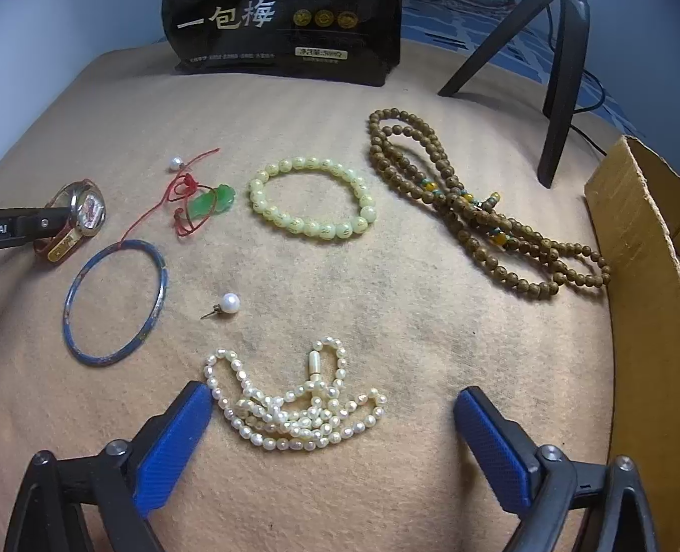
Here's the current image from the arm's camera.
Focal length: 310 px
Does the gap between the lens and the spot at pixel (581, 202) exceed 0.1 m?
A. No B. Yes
B
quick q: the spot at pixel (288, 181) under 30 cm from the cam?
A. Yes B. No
A
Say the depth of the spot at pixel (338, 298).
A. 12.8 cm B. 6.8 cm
A
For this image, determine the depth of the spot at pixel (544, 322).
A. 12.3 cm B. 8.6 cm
A
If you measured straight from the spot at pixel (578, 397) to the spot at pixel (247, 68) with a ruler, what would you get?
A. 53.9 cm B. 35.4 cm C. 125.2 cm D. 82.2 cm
B
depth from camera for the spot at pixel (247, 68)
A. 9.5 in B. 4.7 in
A
